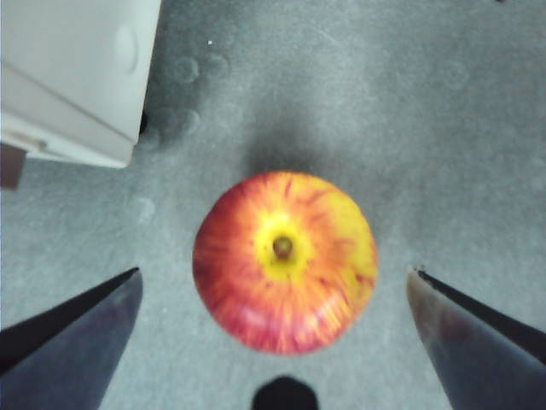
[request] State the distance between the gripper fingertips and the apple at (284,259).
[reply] It's 0.012 m.
